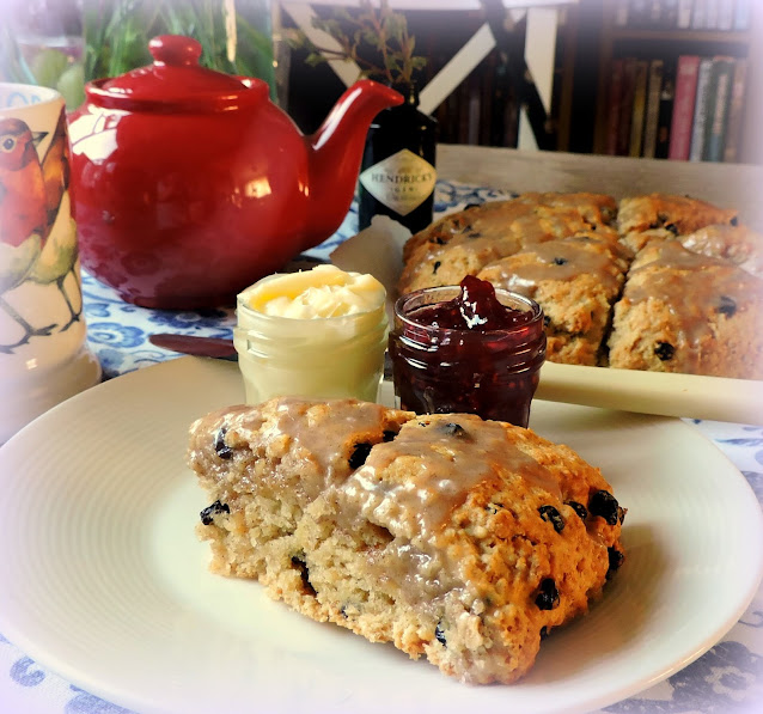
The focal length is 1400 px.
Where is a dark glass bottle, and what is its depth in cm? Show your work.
Location: (400, 165)
Opposite edges: (394, 218), (408, 84)
Span in pixels = √((408 − 394)² + (218 − 84)²) = 135 px
Real span ≈ 6.3 cm
Depth = focal length × real span ÷ span in pixels = 1400 × 6.3 ÷ 135 = 65.3 cm
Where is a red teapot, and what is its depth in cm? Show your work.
Location: (206, 178)
Opposite edges: (74, 202), (402, 99)
Span in pixels = √((402 − 74)² + (202 − 99)²) = 344 px
Real span ≈ 13.9 cm
Depth = focal length × real span ÷ span in pixels = 1400 × 13.9 ÷ 344 = 56.6 cm
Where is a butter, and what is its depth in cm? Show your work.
Location: (312, 335)
Opposite edges: (236, 346), (386, 325)
Span in pixels = √((386 − 236)² + (346 − 325)²) = 151 px
Real span ≈ 5.2 cm
Depth = focal length × real span ÷ span in pixels = 1400 × 5.2 ÷ 151 = 48.2 cm
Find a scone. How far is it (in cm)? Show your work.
Location: (408, 524)
Opposite edges: (193, 467), (612, 574)
Span in pixels = √((612 − 193)² + (574 − 467)²) = 432 px
Real span ≈ 12.1 cm
Depth = focal length × real span ÷ span in pixels = 1400 × 12.1 ÷ 432 = 39.2 cm
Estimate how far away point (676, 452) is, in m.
0.459
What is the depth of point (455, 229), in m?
0.620
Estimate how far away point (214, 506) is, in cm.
42.0
